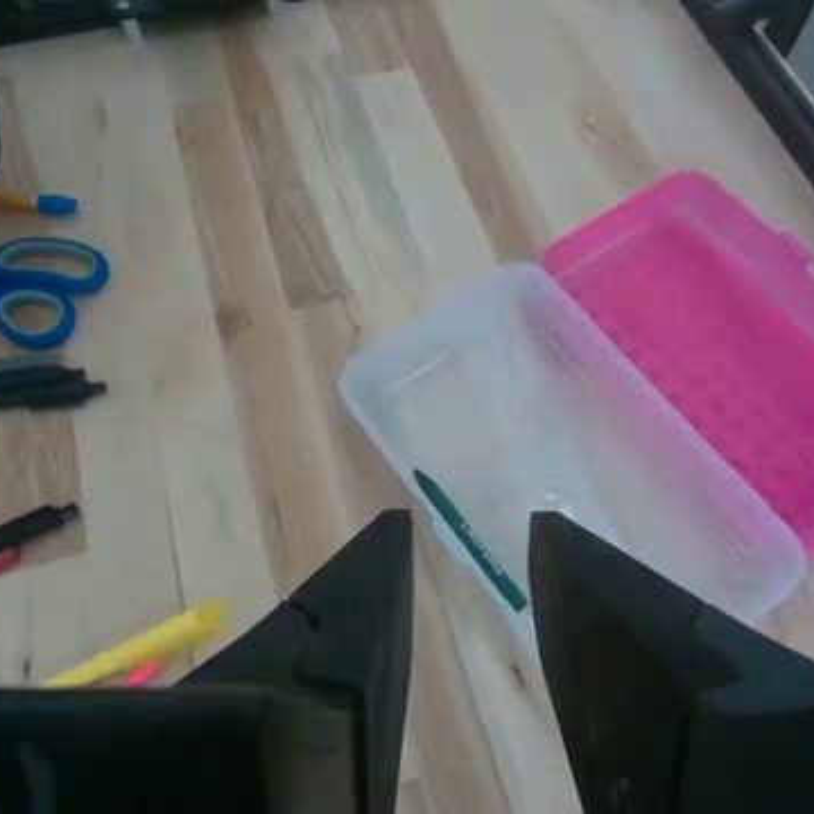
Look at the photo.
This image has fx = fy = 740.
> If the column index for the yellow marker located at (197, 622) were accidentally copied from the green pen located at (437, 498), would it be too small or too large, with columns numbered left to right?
Too large
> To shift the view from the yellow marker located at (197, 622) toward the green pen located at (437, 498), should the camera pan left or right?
Right
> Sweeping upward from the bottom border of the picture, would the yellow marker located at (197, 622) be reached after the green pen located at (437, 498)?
No
